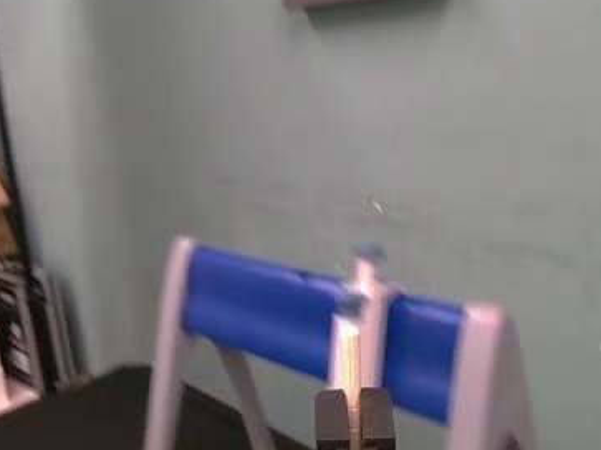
depth of the surface at (x=230, y=93)
Report lengths in mm. Return JSON.
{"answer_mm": 1108}
Estimate depth: the surface at (x=214, y=424). Report lengths in mm. Return JSON.
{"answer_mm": 803}
Calculate the distance from the surface at (x=214, y=424) to the surface at (x=144, y=320). Report lengths in mm. Return JSON.
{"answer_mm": 775}
Do you think the surface at (x=270, y=154) or the surface at (x=144, y=320) is closer to the camera? Return JSON.
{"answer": "surface at (x=270, y=154)"}
does the surface at (x=144, y=235) sit closer to the lens than the surface at (x=308, y=338) does
Return JSON.
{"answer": false}
What's the depth to the surface at (x=154, y=267)? Report lengths in mm. Return JSON.
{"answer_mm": 1440}
